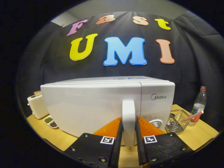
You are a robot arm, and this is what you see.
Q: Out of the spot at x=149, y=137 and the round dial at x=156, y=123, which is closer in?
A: The spot at x=149, y=137 is the nearer one.
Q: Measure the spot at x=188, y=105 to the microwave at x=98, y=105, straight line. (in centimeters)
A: Roughly 85.1 cm.
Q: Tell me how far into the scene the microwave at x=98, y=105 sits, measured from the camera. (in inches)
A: Close to 5.4 in.
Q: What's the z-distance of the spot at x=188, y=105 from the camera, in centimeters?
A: It's 44.0 cm away.
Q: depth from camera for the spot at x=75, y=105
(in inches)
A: That's 5.9 in.
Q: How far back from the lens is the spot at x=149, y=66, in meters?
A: Approximately 0.534 m.
